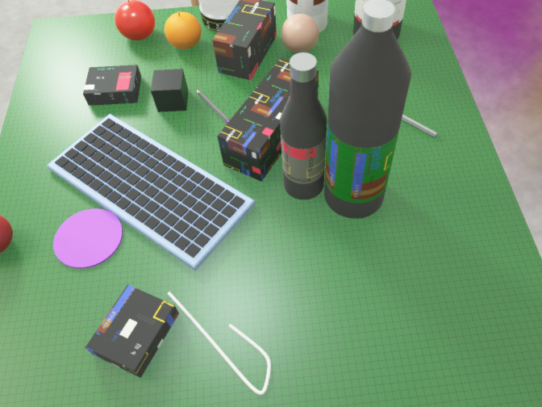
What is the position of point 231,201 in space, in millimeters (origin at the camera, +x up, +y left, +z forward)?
(3, 55, 726)

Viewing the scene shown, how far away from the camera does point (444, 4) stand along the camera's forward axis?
2.270 m

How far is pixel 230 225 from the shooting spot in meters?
0.708

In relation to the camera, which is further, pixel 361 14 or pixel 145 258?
pixel 361 14

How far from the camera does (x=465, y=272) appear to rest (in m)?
0.662

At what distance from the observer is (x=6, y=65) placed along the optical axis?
7.175 ft

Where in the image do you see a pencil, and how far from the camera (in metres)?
(213, 106), 0.846 metres

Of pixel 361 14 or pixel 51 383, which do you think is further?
pixel 361 14

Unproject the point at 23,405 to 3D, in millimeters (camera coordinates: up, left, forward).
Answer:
(-235, 287, 604)

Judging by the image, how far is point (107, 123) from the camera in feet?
2.703

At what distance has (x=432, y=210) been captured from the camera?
718 mm

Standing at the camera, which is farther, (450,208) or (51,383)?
(450,208)

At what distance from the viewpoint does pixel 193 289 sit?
67.2cm

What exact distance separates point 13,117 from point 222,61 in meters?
0.360

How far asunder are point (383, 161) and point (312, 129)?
9.6cm

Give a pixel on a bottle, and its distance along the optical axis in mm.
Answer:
[303,132], 622 mm

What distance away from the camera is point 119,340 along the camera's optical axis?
610 mm

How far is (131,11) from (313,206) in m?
0.494

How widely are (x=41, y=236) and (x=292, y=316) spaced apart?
1.229 feet
